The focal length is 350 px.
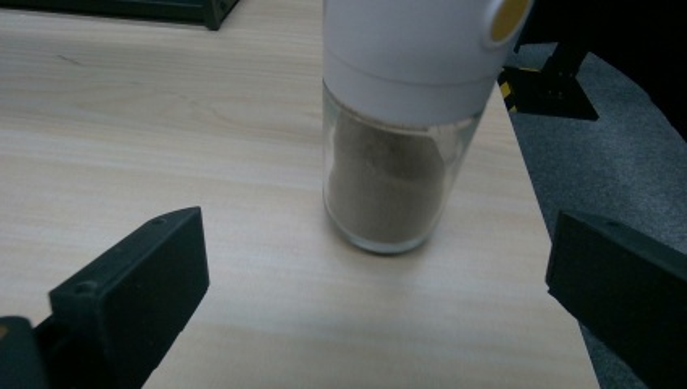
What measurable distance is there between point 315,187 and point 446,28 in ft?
0.333

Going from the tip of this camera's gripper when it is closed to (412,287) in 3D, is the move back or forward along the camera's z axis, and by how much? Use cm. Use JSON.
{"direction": "forward", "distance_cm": 2.5}

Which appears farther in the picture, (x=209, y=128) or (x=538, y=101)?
(x=538, y=101)

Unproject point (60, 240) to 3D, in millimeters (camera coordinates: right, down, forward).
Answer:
(-117, 19, 145)

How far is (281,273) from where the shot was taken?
139mm

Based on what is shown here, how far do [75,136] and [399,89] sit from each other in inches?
7.20

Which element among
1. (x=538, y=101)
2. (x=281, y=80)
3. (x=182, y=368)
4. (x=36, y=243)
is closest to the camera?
(x=182, y=368)

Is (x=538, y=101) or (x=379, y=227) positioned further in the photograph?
(x=538, y=101)

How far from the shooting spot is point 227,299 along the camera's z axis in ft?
0.430

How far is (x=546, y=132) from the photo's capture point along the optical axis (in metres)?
1.029

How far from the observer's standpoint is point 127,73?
233 millimetres

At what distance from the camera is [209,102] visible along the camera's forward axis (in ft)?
0.702

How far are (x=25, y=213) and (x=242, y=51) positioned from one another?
0.169 metres

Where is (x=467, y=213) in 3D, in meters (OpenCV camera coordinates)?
(0.058, 0.009, 0.164)

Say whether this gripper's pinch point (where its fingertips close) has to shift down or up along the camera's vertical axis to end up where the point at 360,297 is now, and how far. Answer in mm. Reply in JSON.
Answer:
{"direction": "down", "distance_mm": 33}

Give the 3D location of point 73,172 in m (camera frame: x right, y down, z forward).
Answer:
(-0.131, -0.011, 0.170)

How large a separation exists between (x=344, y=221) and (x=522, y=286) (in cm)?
7.6

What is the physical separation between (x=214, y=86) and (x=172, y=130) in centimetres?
4.7

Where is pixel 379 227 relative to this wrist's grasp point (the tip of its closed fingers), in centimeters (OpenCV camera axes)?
(0.6, 0.7, 2.7)

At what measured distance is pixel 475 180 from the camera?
0.587 ft

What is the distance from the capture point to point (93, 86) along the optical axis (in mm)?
221

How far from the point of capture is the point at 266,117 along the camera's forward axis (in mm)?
207

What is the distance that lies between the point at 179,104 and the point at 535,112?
1.058m

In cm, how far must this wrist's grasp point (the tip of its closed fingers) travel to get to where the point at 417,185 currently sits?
2.5

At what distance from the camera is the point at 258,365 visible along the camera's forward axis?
116 mm

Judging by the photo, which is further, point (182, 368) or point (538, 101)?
point (538, 101)

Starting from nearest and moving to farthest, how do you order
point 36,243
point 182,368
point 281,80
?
1. point 182,368
2. point 36,243
3. point 281,80
